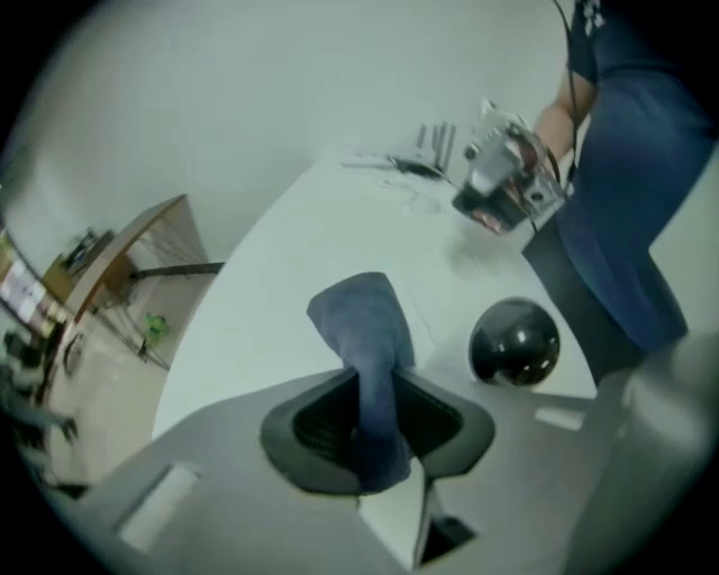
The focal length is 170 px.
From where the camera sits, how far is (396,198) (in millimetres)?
435

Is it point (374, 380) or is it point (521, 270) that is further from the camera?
point (521, 270)

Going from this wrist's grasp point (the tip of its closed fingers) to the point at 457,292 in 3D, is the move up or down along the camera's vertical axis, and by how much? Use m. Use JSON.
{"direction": "up", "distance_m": 0.044}

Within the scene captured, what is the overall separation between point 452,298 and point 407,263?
0.283ft

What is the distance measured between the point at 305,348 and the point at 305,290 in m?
0.081

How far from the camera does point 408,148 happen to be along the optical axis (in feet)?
2.086

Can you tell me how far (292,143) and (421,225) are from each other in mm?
863

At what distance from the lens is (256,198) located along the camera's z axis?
2.845ft

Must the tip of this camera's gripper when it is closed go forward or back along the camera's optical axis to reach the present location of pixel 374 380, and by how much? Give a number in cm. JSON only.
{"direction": "back", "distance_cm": 1.9}

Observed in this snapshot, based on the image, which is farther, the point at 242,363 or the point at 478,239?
the point at 478,239

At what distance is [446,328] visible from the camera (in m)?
0.189

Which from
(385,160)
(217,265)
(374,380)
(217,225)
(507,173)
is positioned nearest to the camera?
(374,380)

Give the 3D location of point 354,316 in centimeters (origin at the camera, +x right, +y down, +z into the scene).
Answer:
(-0.9, 2.1, 11.6)

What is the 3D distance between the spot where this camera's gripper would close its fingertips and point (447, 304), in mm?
145

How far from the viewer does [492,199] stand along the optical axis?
171 mm

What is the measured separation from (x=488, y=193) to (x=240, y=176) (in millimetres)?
1194

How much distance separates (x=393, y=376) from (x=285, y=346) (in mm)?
130

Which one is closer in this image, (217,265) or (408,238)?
(408,238)

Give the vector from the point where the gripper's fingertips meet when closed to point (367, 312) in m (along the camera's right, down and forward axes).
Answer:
(-0.008, -0.035, 0.006)

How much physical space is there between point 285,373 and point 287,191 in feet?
1.748

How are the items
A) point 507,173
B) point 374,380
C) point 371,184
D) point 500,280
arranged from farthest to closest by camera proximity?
point 371,184 → point 500,280 → point 507,173 → point 374,380

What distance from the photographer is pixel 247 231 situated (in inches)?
39.78

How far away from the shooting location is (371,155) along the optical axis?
74.9 centimetres

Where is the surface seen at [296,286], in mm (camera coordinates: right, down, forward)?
(-99, 1, 223)

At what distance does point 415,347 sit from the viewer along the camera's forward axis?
0.574ft

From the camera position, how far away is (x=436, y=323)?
0.635 ft

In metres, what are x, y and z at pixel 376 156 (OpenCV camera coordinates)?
(0.046, -0.660, 0.740)
